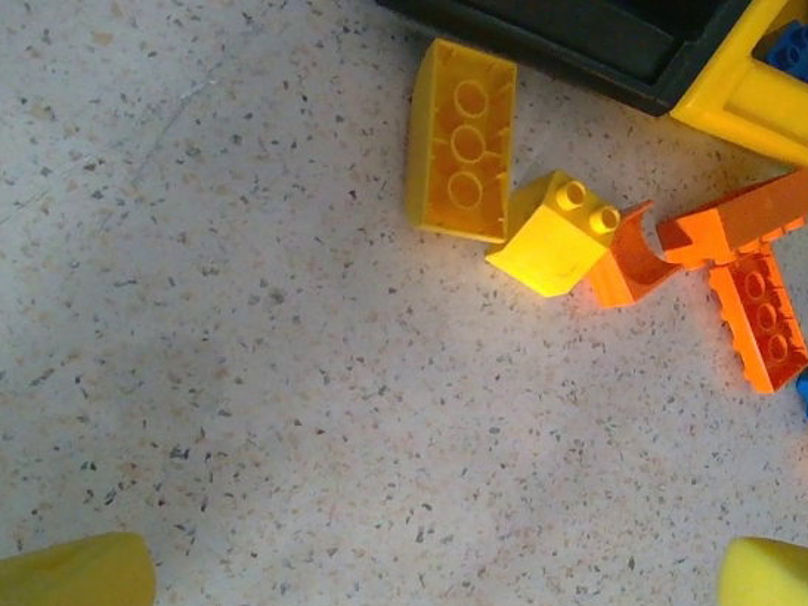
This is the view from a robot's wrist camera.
The yellow cube near 562,225 is the target; the vertical direction the yellow brick near 463,95 needs to travel in the image is down.
The sideways direction that takes the gripper toward the yellow cube near 562,225 is right.
